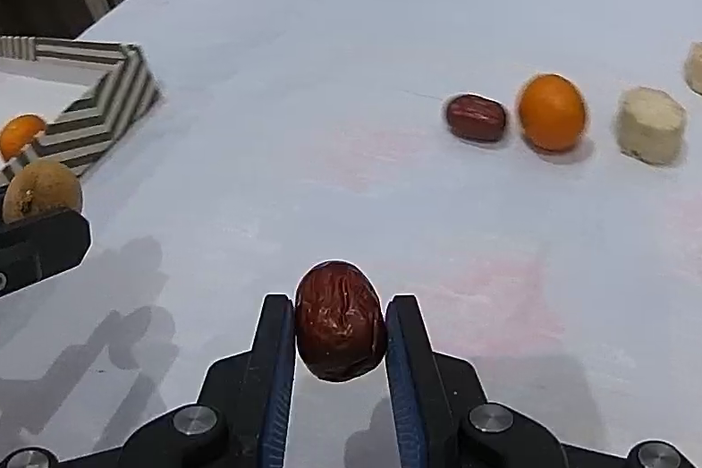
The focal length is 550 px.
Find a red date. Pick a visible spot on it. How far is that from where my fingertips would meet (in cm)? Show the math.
Where the fingertips would meet: pixel (332, 327), depth ~ 12.9 cm
Red date: pixel (341, 320), depth ~ 11.4 cm
Forward = object depth - fingertip depth = 11.4 - 12.9 = -1.5 cm
Right of the fingertips ~ 0.2 cm
Down from the fingertips ~ -0.6 cm
Total distance = sqrt(forward**2 + right**2 + down**2) = sqrt((-1.5)**2 + 0.2**2 + (-0.6)**2) = 1.6 cm
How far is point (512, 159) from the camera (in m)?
0.224
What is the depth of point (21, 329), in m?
0.208
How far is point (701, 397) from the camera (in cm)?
13.4
